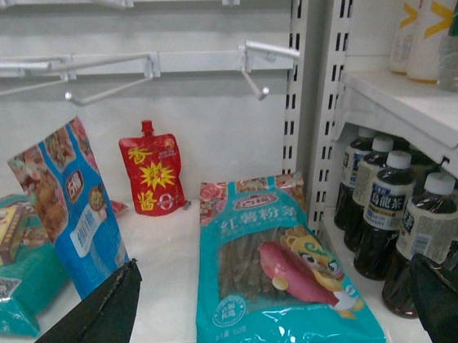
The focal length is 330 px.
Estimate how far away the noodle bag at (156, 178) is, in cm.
61.1
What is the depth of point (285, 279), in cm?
40.0
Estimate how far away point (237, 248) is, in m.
0.47
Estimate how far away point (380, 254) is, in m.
0.51
